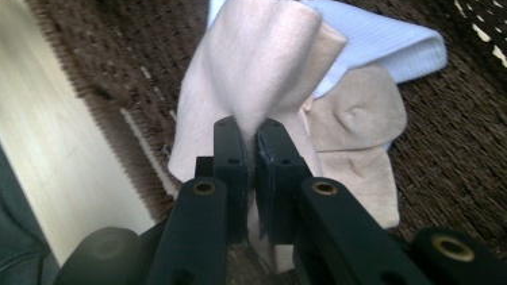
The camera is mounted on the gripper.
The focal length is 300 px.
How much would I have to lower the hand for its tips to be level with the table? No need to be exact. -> 6 in
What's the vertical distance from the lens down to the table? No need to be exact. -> 10 in
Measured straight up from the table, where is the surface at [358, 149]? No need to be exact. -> 1 in
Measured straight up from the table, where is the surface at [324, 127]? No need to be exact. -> 1 in
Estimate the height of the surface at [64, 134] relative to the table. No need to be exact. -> 0 in
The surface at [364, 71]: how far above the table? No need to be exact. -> 1 in
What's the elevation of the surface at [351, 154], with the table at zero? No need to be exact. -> 1 in
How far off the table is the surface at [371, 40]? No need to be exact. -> 1 in
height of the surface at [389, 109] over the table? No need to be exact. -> 1 in
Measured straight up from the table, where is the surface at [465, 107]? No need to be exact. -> 0 in
